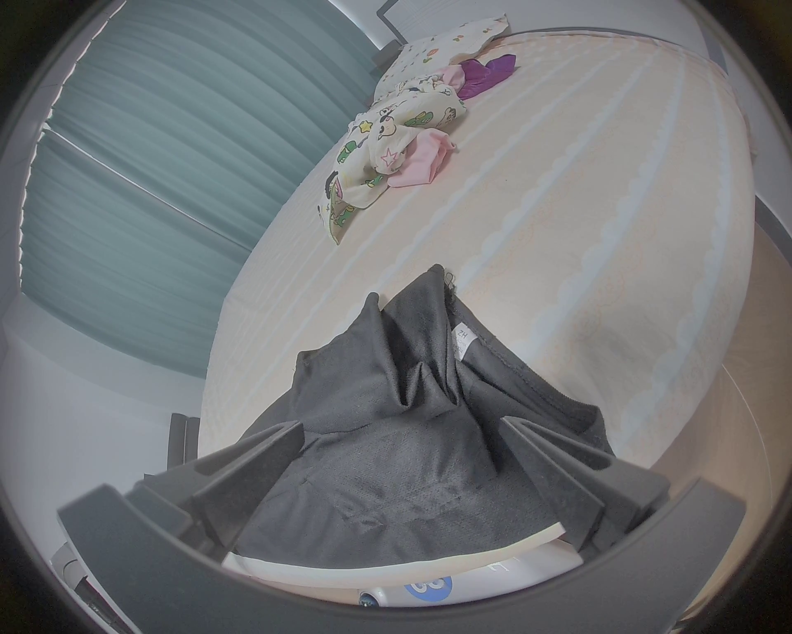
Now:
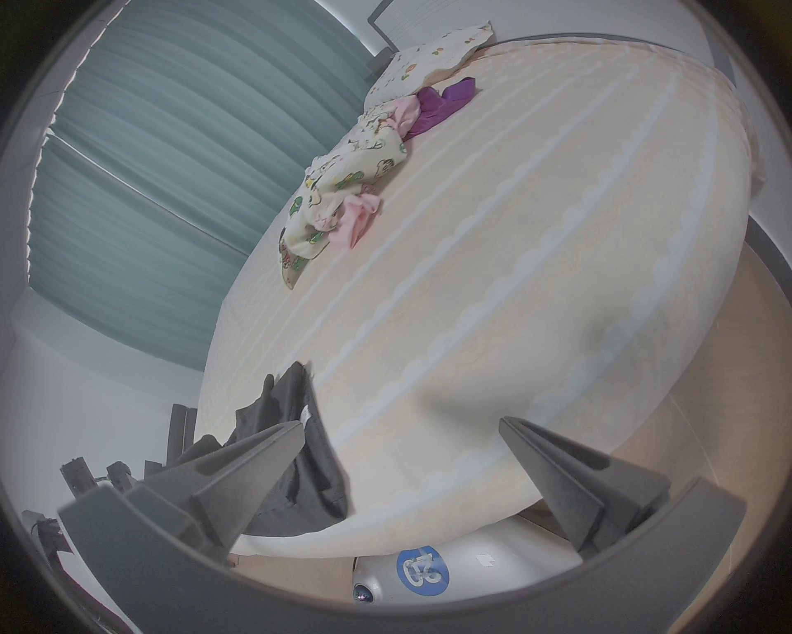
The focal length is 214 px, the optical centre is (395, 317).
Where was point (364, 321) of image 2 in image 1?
[490, 233]
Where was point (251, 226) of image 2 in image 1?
[254, 220]
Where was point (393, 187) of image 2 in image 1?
[460, 134]
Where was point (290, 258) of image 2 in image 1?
[336, 209]
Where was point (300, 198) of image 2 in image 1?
[352, 142]
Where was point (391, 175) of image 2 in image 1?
[453, 126]
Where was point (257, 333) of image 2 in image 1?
[286, 305]
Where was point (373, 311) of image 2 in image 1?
[500, 221]
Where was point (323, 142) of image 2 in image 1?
[330, 134]
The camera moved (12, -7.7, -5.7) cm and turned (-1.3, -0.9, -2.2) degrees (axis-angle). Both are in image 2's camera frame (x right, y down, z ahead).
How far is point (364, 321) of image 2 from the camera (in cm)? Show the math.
Same point in image 1: (490, 233)
Lens distortion: too large to triangulate
Depth by eye ≈ 22.3 cm
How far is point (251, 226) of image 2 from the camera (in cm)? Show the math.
Same point in image 1: (254, 220)
Lens distortion: too large to triangulate
Depth by eye ≈ 133.4 cm
